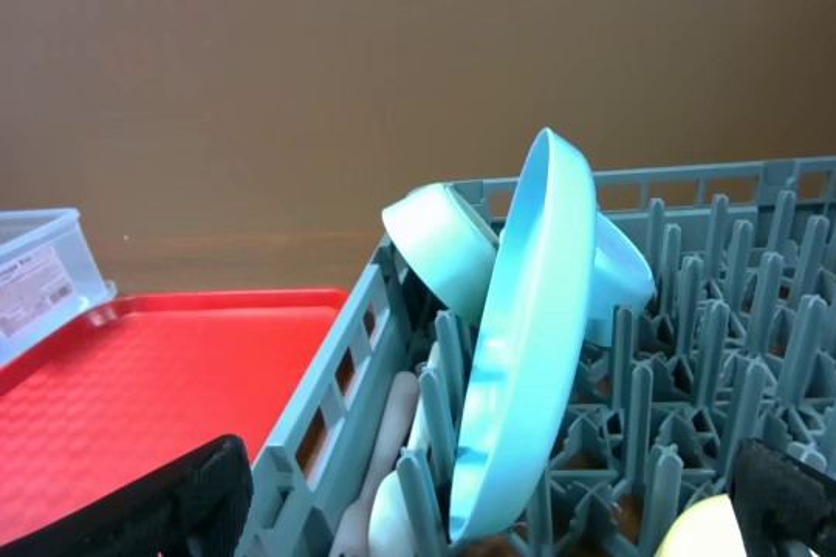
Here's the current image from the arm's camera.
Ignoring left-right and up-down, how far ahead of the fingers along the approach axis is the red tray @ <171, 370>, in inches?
Approximately 11.0 in.
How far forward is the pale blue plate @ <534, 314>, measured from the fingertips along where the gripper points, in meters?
Approximately 0.050 m.
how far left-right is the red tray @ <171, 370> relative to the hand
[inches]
Left by 10.8 in.
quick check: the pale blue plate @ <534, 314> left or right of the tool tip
Right.
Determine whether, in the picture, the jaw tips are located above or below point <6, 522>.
Above.
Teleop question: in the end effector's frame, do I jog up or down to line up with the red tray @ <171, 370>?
Down.
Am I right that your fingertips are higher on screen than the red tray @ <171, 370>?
No.
